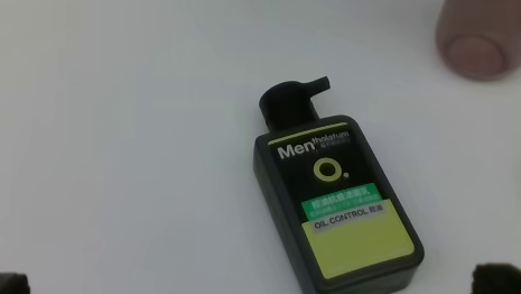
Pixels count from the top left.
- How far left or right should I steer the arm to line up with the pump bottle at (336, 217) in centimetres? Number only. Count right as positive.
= 5.6
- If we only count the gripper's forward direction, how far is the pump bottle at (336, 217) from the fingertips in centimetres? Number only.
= 22.2
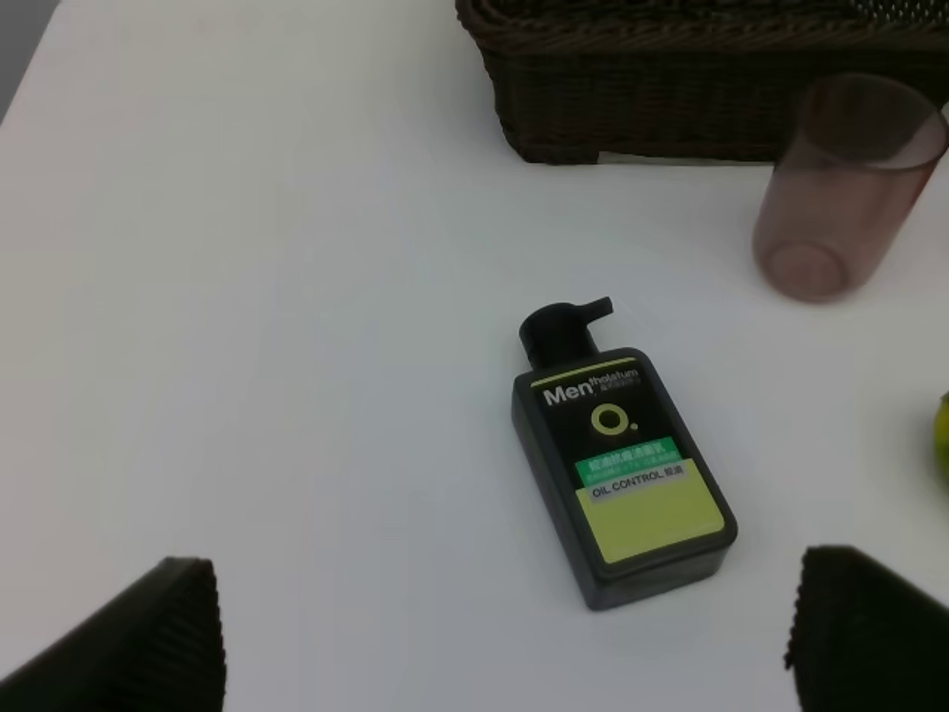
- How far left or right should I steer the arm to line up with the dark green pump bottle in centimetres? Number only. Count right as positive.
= 5.8
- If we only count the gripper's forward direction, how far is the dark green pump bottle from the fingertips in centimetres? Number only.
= 22.8
